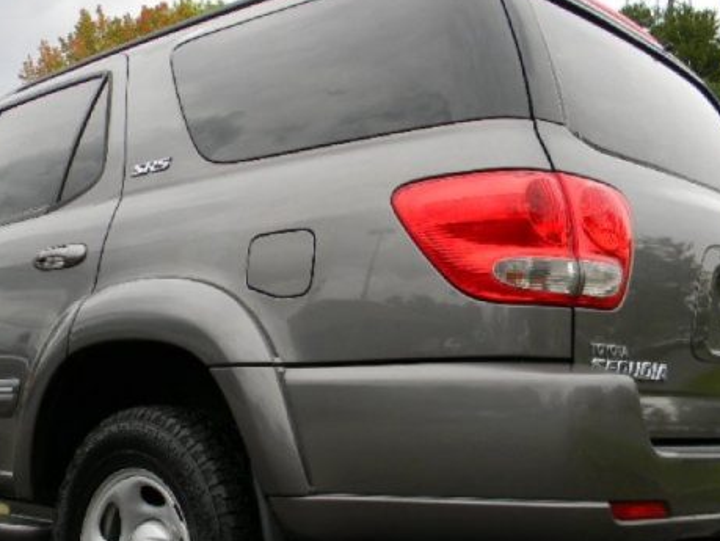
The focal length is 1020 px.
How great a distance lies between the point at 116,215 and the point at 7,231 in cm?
58

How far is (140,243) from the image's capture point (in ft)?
8.90

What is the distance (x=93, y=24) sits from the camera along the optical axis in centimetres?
3216

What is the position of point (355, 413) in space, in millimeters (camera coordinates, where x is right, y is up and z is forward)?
(-11, -306, 2174)

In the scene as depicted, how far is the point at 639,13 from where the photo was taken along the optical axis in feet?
106

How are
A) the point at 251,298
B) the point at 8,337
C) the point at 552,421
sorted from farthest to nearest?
the point at 8,337, the point at 251,298, the point at 552,421

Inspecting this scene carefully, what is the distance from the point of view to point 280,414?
2273mm

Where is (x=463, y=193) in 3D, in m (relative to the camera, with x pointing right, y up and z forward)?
(0.22, 0.16, 2.19)

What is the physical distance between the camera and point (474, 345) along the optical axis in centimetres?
209

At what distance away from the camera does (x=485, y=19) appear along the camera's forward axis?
2407 mm

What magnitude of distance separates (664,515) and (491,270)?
61cm

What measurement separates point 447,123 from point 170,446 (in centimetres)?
102

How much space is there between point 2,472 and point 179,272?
38.6 inches

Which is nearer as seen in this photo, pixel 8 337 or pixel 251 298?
pixel 251 298

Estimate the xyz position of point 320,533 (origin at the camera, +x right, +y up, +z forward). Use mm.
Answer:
(-86, -580, 2219)

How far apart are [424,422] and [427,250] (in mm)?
364

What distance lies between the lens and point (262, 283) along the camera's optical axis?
2.37 meters

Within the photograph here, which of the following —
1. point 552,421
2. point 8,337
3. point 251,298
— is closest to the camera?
point 552,421

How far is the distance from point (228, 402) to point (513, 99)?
3.13 feet

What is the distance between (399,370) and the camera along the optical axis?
7.02 feet

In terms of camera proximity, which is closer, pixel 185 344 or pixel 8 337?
pixel 185 344

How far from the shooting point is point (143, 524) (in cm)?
259
